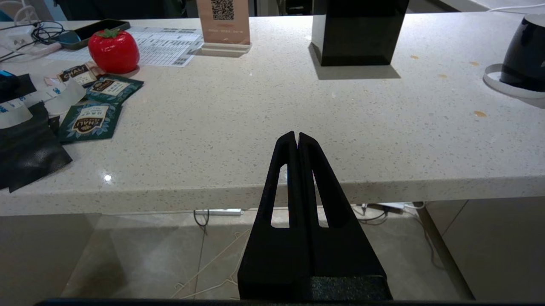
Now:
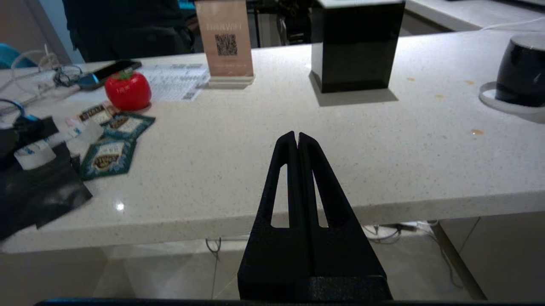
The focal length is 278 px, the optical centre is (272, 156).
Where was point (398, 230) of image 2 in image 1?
[385, 212]
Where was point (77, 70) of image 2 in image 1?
[58, 27]
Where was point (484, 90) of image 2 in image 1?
[489, 72]
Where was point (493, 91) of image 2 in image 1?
[498, 73]
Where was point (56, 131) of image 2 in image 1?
[33, 90]
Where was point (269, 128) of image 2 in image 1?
[264, 98]
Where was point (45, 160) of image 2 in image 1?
[21, 120]
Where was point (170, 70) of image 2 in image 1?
[161, 34]
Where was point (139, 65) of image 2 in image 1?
[127, 26]
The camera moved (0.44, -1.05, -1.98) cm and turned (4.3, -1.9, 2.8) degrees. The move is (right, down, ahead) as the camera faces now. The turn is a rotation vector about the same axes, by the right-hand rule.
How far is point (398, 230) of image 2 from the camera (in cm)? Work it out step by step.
Same point in image 1: (385, 212)
Lens distortion: small
With the camera's turn undone = (385, 212) rotated by (-4.3, 1.9, -2.8) degrees = (401, 229)
Shift in x = 401 - 398 = 3 px, too small to triangulate
Depth ≈ 129.4 cm
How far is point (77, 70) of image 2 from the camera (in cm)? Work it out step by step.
Same point in image 1: (58, 27)
Lens distortion: small
With the camera's turn undone = (58, 27) rotated by (-4.3, 1.9, -2.8) degrees = (73, 64)
Shift in y = 64 - 70 = -6 px, too small to triangulate
Depth ≈ 73.3 cm
